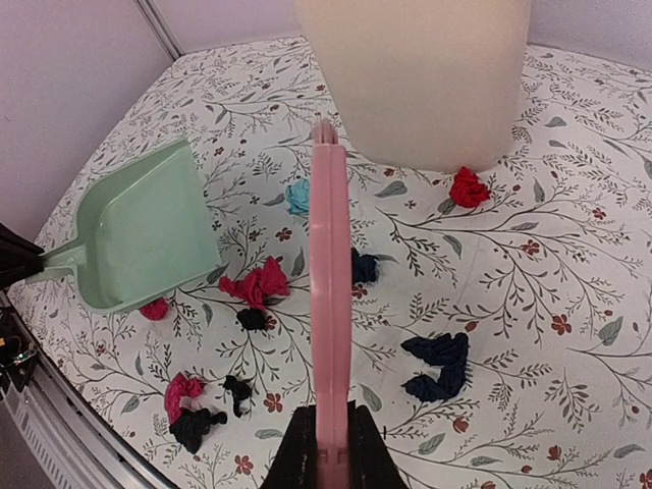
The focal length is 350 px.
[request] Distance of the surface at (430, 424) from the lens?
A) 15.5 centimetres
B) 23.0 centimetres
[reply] B) 23.0 centimetres
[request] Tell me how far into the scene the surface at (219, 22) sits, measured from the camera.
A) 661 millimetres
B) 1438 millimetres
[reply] A) 661 millimetres
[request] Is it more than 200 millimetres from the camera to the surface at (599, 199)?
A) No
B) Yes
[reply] B) Yes
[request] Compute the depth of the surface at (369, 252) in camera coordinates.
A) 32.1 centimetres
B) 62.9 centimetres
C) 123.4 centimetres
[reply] A) 32.1 centimetres
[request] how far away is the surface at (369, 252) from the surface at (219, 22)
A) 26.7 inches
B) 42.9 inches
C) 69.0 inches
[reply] A) 26.7 inches
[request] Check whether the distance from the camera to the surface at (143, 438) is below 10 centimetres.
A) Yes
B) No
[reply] B) No
